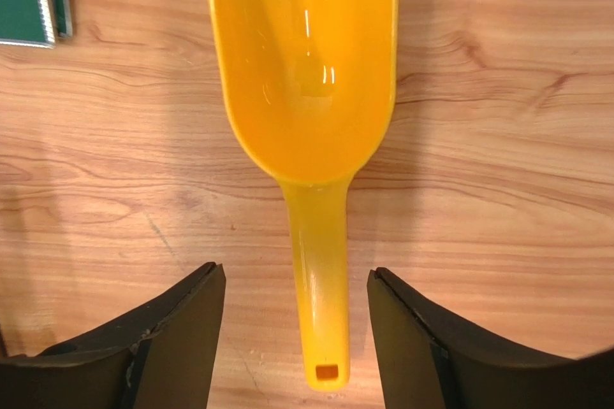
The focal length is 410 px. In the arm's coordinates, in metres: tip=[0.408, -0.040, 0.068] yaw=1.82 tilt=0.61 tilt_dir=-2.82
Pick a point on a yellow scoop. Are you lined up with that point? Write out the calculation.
Yellow scoop: pixel (312, 86)
Where the gripper would land, going straight down: (298, 259)
Gap right in the image ~ 0.005 m
Gap up in the image ~ 0.067 m
Image right, in the arm's axes = (cos(yaw), sin(yaw)) = (cos(1.82), sin(1.82)) = (-0.247, 0.969)
Image up, in the arm's axes = (-sin(yaw), cos(yaw)) = (-0.969, -0.247)
Move = gap right * image right + gap up * image up = 0.005 * (-0.247, 0.969) + 0.067 * (-0.969, -0.247) = (-0.066, -0.012) m
New position = tip + move = (0.408, -0.040) + (-0.066, -0.012) = (0.342, -0.052) m
Distance to move = sqrt((-0.066)**2 + (-0.012)**2) = 0.067 m
Lined up (within 0.02 m)? 0.067 >= 0.02, so no
